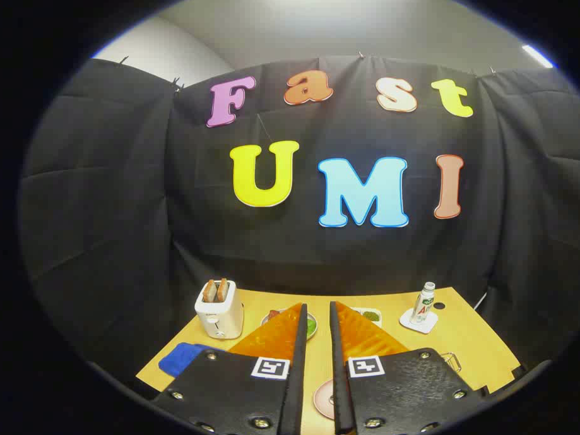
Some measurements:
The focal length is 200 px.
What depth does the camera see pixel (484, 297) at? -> approx. 22 inches
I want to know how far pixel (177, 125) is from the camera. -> approx. 31 inches
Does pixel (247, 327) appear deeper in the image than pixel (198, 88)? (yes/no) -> no
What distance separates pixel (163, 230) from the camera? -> approx. 34 inches
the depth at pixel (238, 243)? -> approx. 33 inches
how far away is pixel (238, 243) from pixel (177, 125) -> approx. 29 inches
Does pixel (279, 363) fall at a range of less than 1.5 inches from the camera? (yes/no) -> no
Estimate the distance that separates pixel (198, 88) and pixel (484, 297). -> approx. 74 inches
